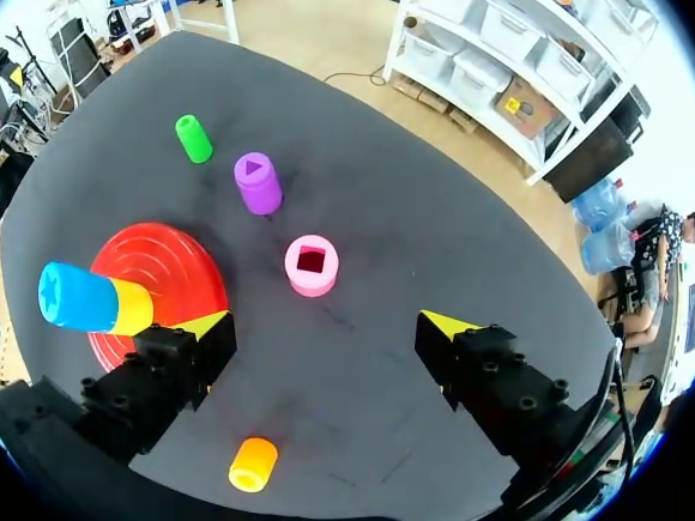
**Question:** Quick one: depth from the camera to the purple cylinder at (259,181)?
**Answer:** about 18.5cm

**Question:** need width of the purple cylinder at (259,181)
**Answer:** about 3.3cm

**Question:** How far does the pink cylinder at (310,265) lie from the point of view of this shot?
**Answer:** about 16.9cm

